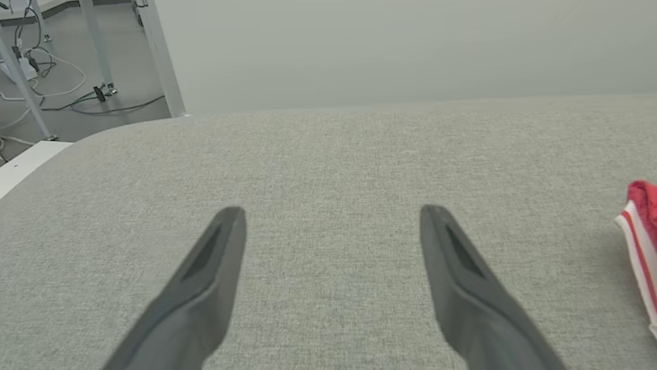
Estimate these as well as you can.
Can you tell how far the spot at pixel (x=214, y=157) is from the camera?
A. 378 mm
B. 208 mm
A.
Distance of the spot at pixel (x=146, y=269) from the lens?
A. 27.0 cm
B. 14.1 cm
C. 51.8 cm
A.
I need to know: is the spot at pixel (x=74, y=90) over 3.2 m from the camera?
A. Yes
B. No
B.
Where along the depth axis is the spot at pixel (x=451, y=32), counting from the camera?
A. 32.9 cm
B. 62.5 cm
B.
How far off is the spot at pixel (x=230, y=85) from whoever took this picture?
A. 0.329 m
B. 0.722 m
B.
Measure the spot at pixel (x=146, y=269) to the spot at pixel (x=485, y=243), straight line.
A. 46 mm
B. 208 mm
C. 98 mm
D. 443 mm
B.
